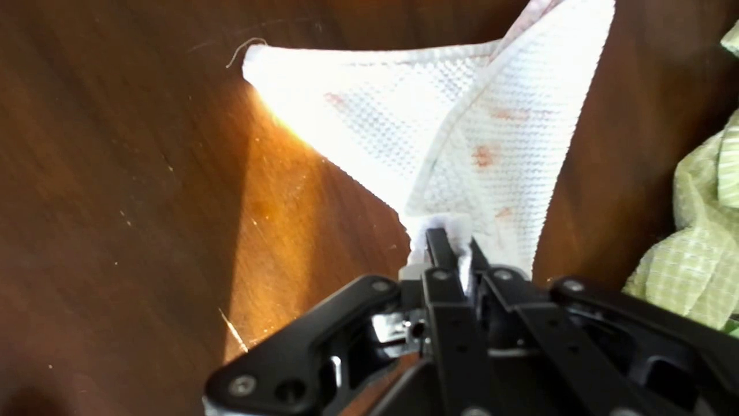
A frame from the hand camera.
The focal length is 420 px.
pixel 94,26 vs pixel 198,382 farther - Pixel 198,382
pixel 363,69 vs pixel 495,398 closest - Pixel 495,398
distance pixel 407,129 to pixel 495,398 - 17.0 cm
estimated depth of pixel 407,129 - 22.4 cm
pixel 311,75 or pixel 591,360 nearer camera - Pixel 591,360
direct distance pixel 311,75–pixel 591,360 - 17.8 cm
